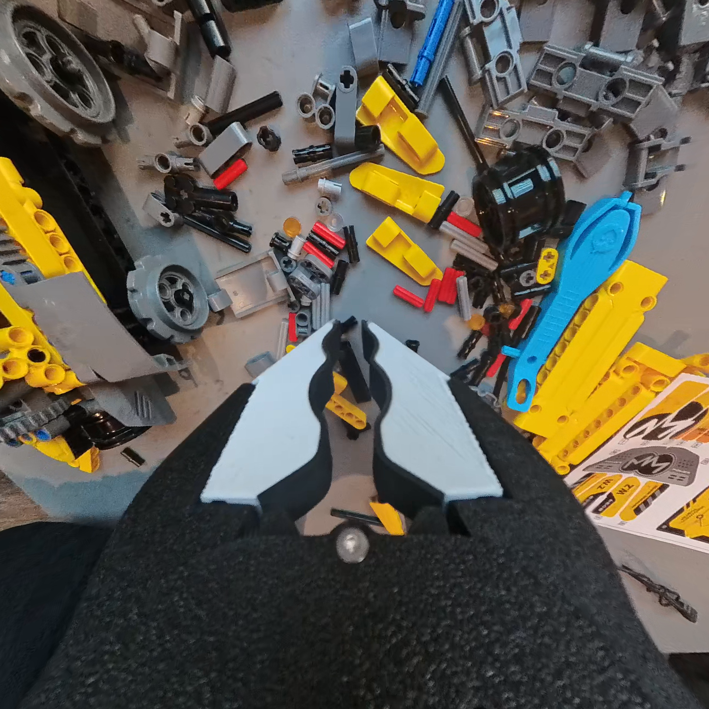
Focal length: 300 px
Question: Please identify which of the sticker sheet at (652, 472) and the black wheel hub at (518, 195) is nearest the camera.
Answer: the black wheel hub

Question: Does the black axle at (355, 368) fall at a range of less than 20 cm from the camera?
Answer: yes

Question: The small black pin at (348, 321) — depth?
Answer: roughly 15.4 cm

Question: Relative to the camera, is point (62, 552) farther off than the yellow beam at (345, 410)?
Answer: yes

